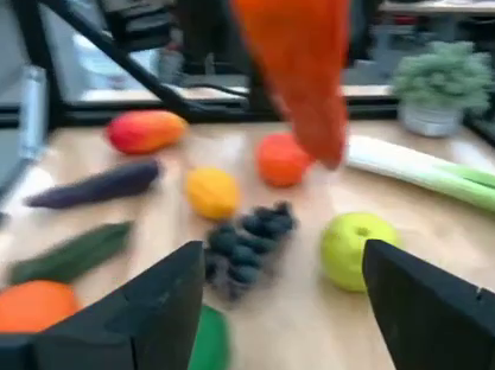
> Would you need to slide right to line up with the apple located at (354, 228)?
yes
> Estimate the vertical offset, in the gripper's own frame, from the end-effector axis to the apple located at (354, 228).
3.9 inches down
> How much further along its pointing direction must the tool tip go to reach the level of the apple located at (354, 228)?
8.6 inches
